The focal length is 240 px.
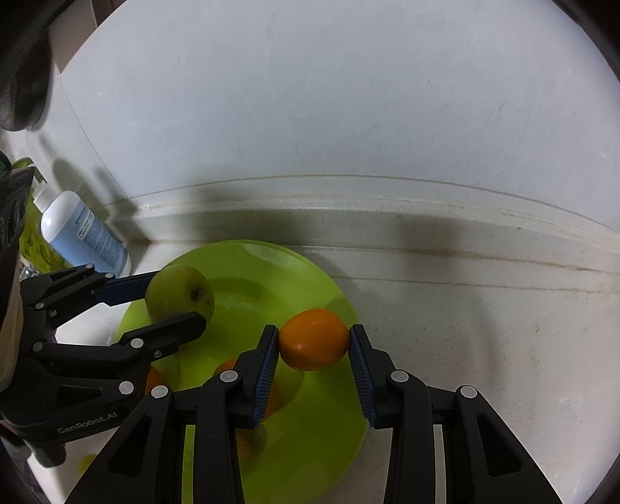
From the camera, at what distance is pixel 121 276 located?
0.21 meters

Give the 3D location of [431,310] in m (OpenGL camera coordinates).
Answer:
(0.088, -0.033, -0.162)

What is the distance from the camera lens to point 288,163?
0.16m

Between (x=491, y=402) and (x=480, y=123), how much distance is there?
0.611ft

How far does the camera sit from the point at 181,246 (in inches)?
9.30

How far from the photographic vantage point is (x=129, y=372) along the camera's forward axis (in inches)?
3.03

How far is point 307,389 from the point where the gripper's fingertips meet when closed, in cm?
4.1

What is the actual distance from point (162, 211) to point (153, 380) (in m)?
0.17

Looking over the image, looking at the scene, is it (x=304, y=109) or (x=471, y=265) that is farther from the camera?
(x=471, y=265)

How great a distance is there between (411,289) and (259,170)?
148mm

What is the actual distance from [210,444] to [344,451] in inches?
3.64

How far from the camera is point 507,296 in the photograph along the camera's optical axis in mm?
154

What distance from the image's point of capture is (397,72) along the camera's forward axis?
0.09m

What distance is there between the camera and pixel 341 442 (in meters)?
0.11

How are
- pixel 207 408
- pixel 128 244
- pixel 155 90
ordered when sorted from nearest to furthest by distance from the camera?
1. pixel 207 408
2. pixel 155 90
3. pixel 128 244

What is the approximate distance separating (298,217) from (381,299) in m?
0.09

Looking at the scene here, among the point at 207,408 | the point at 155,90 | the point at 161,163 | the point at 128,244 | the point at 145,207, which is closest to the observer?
the point at 207,408

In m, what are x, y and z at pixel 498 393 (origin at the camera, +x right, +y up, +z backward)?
(0.135, -0.092, -0.116)

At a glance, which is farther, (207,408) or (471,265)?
(471,265)

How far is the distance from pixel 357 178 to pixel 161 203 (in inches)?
7.76

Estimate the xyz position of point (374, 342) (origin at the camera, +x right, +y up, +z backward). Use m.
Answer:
(0.042, -0.053, -0.156)

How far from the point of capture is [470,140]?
0.365 feet

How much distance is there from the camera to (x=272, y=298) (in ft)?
0.57

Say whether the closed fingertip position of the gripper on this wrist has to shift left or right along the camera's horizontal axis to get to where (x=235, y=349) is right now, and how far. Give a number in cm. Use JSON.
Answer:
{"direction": "left", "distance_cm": 5.8}

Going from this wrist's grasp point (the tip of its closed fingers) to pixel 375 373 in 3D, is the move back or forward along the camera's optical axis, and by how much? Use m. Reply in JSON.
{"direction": "back", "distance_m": 0.050}

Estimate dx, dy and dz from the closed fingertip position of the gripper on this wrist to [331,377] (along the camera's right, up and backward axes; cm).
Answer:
(1.0, -3.0, -0.4)
